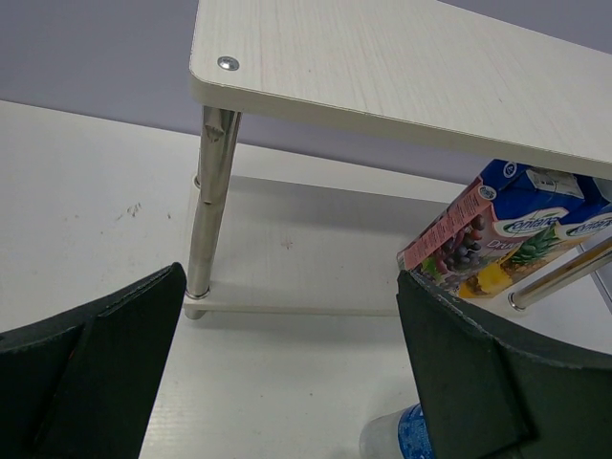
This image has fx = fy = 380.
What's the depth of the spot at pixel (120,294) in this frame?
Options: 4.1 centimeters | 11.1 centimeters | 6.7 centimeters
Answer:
11.1 centimeters
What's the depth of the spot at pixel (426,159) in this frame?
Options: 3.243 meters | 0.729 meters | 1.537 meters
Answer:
0.729 meters
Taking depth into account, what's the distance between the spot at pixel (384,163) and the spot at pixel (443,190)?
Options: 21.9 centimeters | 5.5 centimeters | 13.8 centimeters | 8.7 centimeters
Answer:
13.8 centimeters
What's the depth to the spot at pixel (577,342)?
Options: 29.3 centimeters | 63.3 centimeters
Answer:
63.3 centimeters
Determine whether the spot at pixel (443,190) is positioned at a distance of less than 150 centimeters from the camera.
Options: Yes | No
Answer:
Yes
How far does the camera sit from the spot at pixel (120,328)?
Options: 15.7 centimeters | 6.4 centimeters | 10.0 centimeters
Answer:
10.0 centimeters
